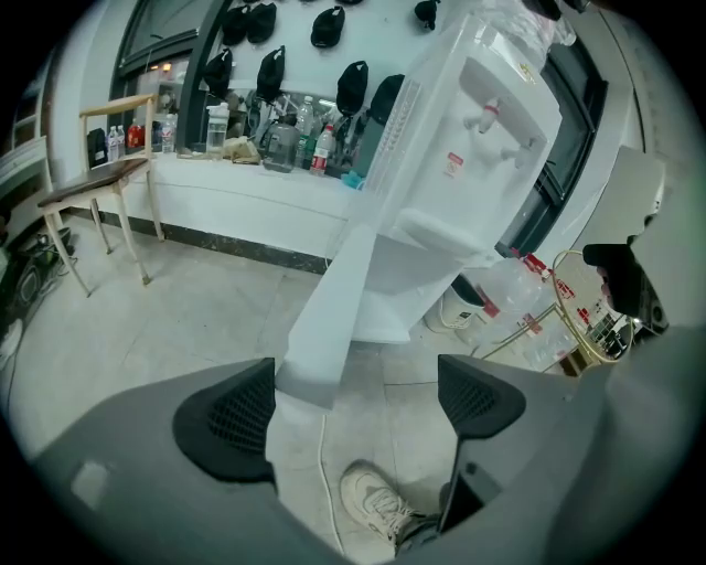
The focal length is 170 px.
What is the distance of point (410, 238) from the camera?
30.2cm

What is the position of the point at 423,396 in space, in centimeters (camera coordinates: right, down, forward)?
(22.0, 40.6, 47.4)

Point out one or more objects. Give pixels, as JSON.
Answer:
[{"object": "water dispenser", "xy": [475, 115]}]

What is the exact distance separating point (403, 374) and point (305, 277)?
550 millimetres

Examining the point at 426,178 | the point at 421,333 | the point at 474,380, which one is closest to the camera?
the point at 474,380

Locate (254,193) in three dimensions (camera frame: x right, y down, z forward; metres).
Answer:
(-0.378, -0.306, 0.515)

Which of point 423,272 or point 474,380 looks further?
point 423,272

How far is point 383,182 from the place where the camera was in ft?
0.988

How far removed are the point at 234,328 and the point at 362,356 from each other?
0.426 m

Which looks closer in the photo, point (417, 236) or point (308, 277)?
point (417, 236)

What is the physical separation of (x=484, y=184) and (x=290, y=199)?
0.576 m

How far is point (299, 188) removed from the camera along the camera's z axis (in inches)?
20.51

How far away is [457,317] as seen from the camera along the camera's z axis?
0.645 m

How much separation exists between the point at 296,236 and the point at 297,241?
2.0cm

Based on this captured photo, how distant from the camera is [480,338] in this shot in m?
0.699

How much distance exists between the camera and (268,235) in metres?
0.618

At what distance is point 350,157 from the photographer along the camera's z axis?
0.760 m

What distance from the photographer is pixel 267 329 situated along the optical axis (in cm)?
48.6
